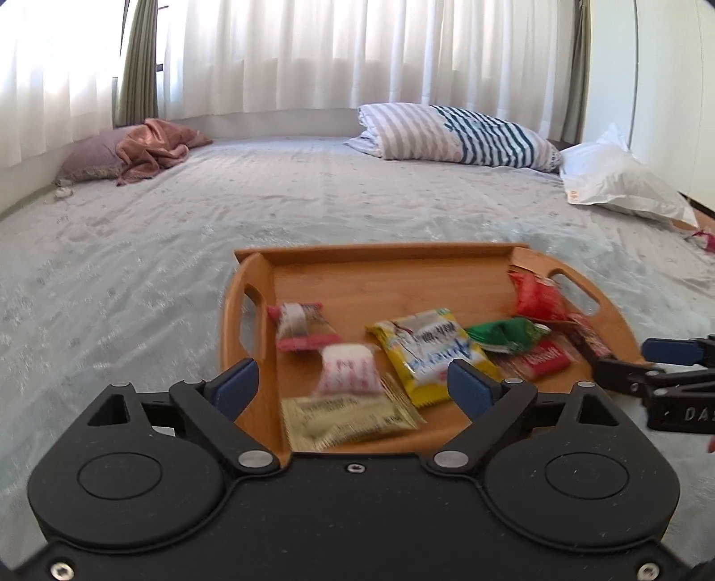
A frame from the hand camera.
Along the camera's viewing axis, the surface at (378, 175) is 83 cm out.
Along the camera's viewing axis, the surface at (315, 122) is 146 cm out.
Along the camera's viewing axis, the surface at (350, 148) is 125 cm out.
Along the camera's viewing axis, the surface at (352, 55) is 131 cm out.
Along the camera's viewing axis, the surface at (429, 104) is 130 cm out.
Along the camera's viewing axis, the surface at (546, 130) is 151 cm out.
